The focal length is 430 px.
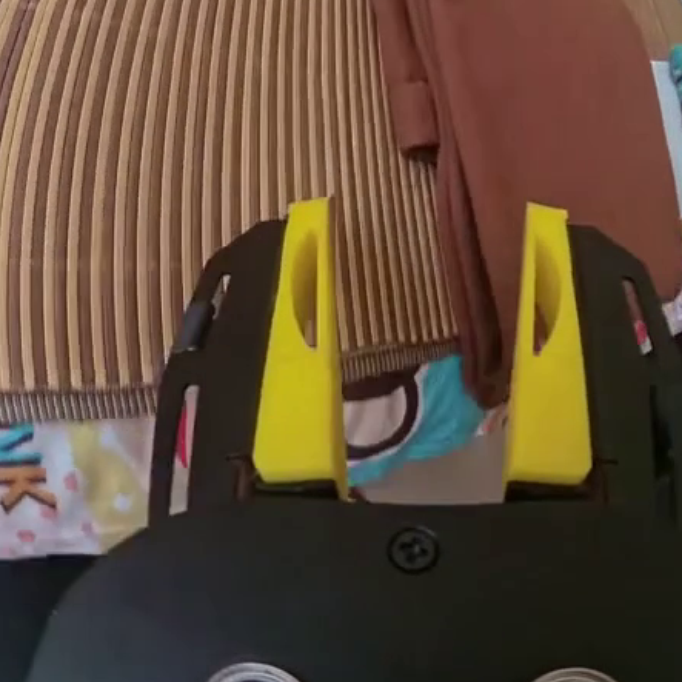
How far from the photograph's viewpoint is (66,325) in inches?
7.54

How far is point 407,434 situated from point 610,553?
0.28 m

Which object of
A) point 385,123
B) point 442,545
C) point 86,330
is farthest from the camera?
point 385,123

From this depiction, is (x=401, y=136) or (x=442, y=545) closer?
(x=442, y=545)

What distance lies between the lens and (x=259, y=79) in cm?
23.7

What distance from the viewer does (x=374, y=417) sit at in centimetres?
29.9

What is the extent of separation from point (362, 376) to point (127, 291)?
0.15 meters

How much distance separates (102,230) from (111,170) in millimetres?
31

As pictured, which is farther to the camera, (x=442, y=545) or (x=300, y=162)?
(x=300, y=162)

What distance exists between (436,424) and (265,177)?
0.22m

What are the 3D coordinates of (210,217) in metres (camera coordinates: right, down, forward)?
(-0.072, -0.063, 0.227)

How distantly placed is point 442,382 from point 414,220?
12.3cm

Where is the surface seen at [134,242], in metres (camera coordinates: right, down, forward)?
(-0.105, -0.043, 0.207)

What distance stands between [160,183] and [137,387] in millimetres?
103

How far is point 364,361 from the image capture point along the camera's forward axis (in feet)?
0.92

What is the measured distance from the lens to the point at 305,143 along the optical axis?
25.6 centimetres

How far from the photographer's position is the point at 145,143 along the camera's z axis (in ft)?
0.67

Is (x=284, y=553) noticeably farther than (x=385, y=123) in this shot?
No

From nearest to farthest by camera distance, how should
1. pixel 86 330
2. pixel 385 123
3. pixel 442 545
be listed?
pixel 442 545, pixel 86 330, pixel 385 123

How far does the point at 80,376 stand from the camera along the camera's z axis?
195 mm

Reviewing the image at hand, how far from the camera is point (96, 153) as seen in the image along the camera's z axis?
194 millimetres

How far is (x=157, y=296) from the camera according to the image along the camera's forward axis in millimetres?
215

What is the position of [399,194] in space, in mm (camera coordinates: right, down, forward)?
(40, -103, 295)
